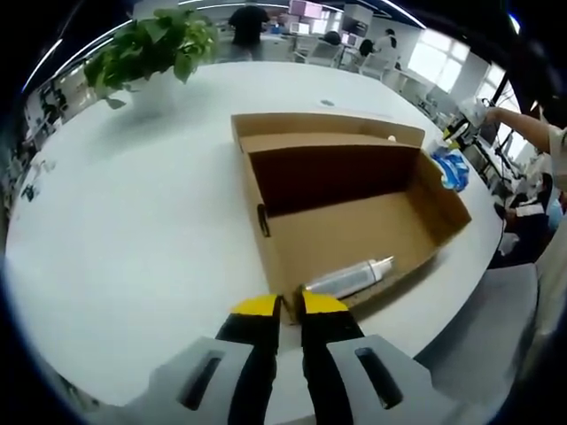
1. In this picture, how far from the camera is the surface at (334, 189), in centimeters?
about 26.0 centimeters
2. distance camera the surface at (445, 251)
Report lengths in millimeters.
about 251 millimeters
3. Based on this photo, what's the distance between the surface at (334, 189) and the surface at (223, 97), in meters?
about 0.408 meters
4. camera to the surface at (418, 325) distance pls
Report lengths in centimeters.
about 17.6 centimeters
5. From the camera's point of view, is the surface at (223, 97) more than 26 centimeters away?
yes
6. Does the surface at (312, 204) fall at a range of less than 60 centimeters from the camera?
yes
